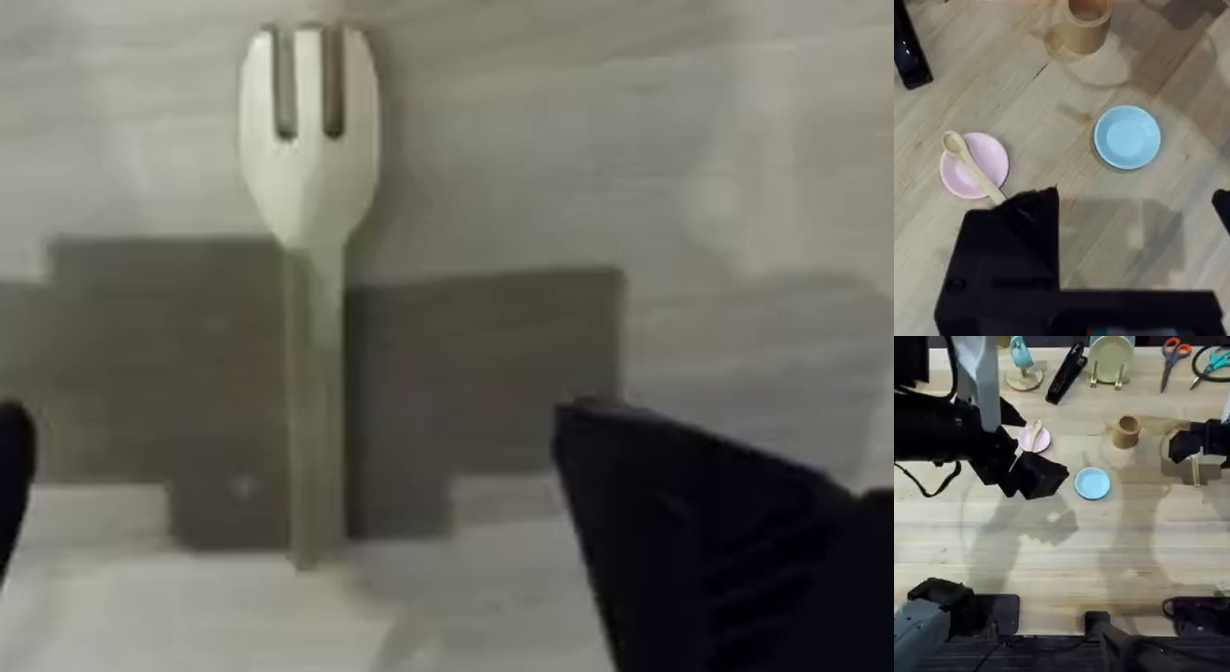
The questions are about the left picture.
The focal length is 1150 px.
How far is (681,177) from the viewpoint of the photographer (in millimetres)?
219

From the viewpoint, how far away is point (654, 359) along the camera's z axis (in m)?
0.232

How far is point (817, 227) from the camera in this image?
0.742 feet

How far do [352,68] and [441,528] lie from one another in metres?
0.097

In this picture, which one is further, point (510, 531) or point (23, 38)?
point (510, 531)

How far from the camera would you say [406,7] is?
0.665 ft

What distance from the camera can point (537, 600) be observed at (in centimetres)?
25.0

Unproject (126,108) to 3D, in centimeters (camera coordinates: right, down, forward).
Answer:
(-5.8, -4.1, 20.3)

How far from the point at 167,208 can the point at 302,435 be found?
0.052 meters

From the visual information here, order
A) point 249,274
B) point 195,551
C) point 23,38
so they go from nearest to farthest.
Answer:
point 23,38 → point 249,274 → point 195,551

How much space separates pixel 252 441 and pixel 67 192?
61 mm

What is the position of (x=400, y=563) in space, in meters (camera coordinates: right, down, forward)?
(-0.010, 0.048, 0.243)

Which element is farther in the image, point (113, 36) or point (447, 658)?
point (447, 658)

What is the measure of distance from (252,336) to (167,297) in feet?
0.060

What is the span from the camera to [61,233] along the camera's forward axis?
20.9 cm

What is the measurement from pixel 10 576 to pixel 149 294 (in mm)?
72

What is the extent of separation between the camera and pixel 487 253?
0.220 m

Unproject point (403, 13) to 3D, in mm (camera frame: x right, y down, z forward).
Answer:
(-8, -56, 203)

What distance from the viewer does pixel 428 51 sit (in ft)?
0.675

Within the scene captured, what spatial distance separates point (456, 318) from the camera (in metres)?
0.224

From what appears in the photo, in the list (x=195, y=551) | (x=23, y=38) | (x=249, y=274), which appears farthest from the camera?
(x=195, y=551)

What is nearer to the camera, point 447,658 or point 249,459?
point 249,459

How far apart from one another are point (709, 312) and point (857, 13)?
0.191 ft
